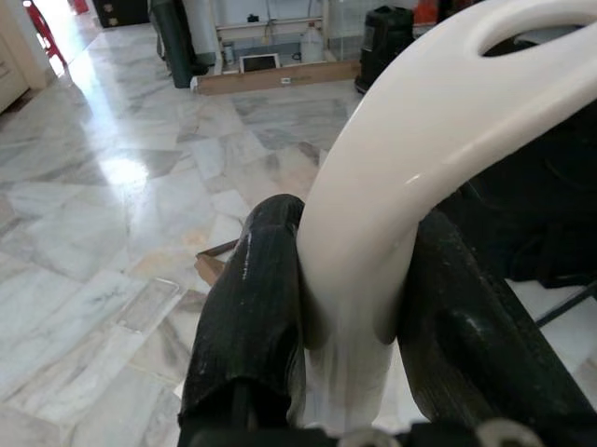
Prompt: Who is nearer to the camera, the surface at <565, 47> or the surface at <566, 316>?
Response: the surface at <565, 47>

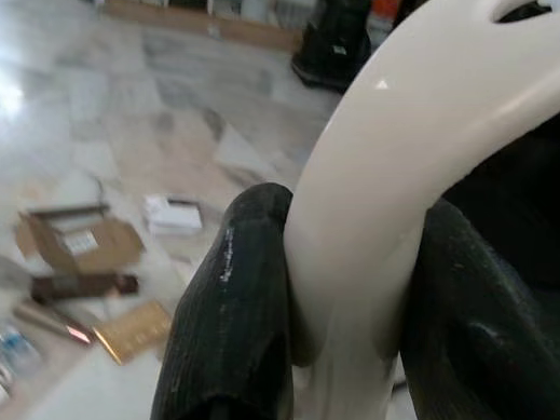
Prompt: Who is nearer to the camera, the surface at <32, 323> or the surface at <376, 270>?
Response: the surface at <376, 270>

